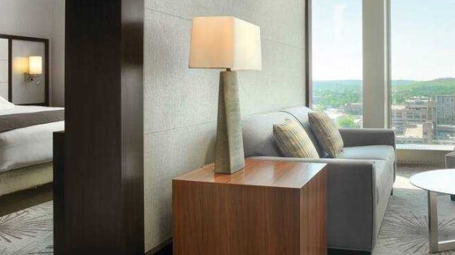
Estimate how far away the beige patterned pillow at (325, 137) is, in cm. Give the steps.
Opposite edges: (317, 110), (337, 157)
Real size: about 37.8 cm
Size in the image = sqrt((337 - 317)^2 + (157 - 110)^2) = 51 px
Focal length: about 450 px
Distance from the camera = focal length * real size / size in the image = 450 * 37.8 / 51 = 333.5 cm
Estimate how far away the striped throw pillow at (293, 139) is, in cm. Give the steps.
Opposite edges: (273, 125), (319, 157)
Real size: about 33.1 cm
Size in the image = sqrt((319 - 273)^2 + (157 - 125)^2) = 56 px
Distance from the camera = focal length * real size / size in the image = 450 * 33.1 / 56 = 266.0 cm
